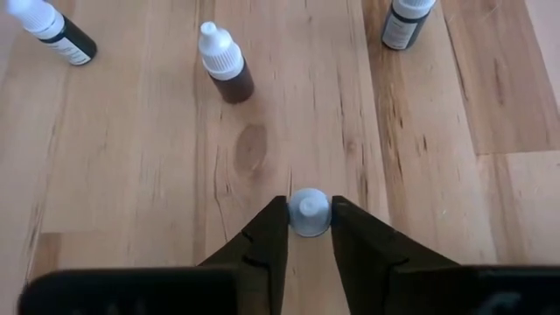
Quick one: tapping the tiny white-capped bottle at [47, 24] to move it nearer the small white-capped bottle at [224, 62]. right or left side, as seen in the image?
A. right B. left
B.
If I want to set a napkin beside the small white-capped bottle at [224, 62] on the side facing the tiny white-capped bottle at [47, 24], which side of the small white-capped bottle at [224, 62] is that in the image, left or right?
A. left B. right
A.
